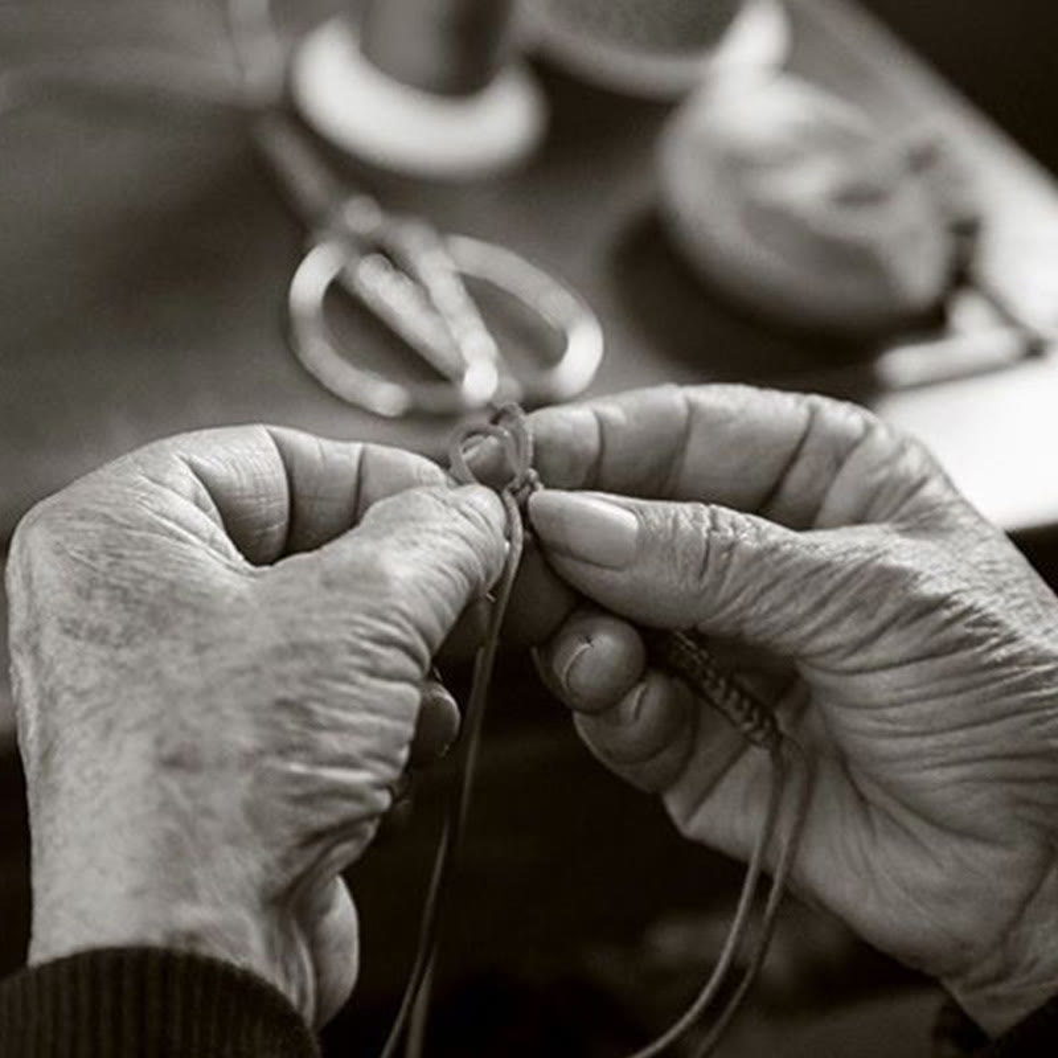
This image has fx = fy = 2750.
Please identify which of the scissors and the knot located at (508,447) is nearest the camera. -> The knot
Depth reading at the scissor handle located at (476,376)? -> Around 65.5 centimetres
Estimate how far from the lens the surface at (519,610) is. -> Around 55.3 centimetres
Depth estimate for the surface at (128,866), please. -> Around 48.1 centimetres
